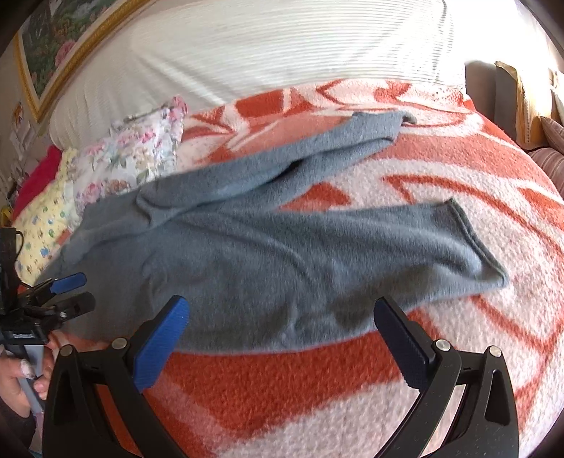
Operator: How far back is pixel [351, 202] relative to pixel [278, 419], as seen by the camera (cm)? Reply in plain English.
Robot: About 12.1 cm further away.
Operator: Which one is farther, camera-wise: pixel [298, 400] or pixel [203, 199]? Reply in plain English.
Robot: pixel [203, 199]
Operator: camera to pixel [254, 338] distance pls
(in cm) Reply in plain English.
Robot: It's 15.3 cm away.
